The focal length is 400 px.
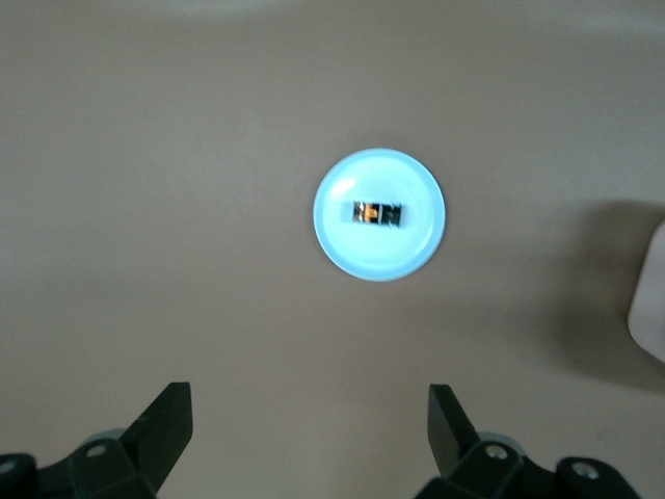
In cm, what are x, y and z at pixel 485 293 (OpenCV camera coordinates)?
(21.8, 5.8, 58.4)

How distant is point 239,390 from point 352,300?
241mm

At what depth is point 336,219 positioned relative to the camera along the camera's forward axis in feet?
1.938

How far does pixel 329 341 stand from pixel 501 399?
10.69 inches

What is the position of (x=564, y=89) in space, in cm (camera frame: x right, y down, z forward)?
(30.8, -22.1, 53.7)

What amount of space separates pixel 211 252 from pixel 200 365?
19.0cm

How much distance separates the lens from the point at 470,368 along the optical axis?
60.1cm

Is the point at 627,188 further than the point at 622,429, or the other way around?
the point at 622,429

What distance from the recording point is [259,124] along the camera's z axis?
1.960 feet

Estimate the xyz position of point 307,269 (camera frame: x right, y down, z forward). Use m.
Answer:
(-0.044, 0.024, 0.615)

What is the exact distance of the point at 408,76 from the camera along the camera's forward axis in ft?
1.842

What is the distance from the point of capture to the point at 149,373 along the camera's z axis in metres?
0.674

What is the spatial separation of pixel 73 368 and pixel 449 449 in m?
0.764

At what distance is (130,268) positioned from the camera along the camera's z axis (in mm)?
655

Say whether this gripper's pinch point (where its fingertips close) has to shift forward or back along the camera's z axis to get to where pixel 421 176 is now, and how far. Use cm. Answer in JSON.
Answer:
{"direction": "forward", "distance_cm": 40.0}

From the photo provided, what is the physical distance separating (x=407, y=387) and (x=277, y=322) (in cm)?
22.4

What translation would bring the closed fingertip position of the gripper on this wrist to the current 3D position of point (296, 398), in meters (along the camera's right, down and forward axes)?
(-0.052, 0.170, 0.480)

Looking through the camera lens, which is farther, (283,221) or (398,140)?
(283,221)

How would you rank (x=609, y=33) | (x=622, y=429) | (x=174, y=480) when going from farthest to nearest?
(x=174, y=480), (x=622, y=429), (x=609, y=33)

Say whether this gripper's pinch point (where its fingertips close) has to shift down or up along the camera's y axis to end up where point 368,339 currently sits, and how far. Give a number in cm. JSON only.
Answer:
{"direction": "down", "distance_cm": 6.8}

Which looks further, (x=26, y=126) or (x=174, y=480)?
(x=174, y=480)

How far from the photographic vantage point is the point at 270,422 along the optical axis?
2.151ft

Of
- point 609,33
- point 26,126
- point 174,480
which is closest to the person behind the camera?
point 609,33

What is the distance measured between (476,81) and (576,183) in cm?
19.6

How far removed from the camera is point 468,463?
102mm

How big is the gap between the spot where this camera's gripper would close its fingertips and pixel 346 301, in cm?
45.0

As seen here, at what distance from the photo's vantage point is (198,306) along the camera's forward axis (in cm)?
64.7
